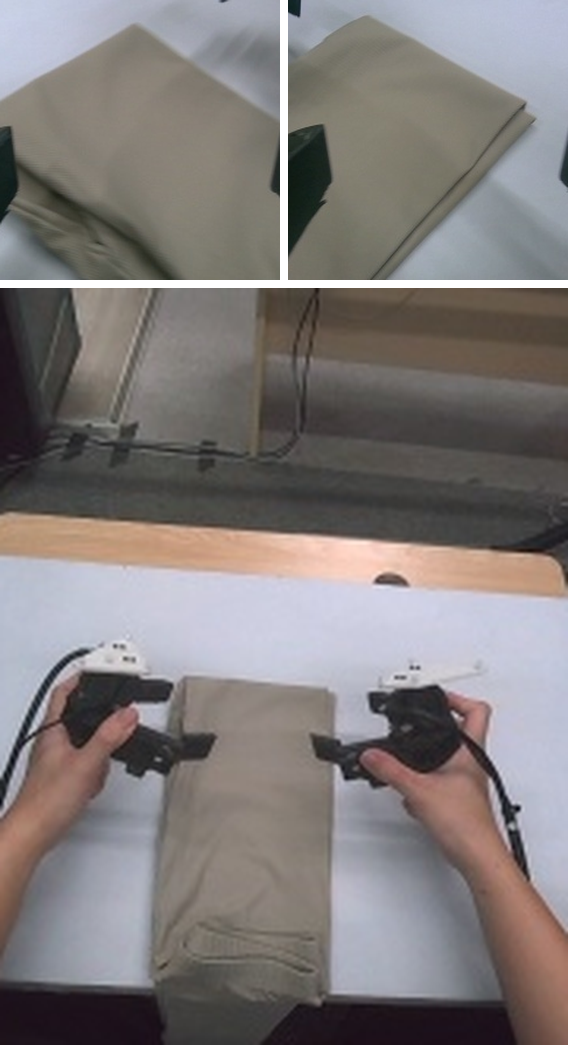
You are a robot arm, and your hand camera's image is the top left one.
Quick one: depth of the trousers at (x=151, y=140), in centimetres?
Around 17.9 cm.
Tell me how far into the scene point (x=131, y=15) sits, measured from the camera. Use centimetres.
I'd estimate 25.7 cm.
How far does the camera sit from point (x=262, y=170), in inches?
Roughly 7.7 in from the viewpoint.
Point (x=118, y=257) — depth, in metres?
It's 0.133 m away.
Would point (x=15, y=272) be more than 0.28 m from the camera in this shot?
no
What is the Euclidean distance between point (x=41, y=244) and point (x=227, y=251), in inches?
Around 3.8 in, point to point.
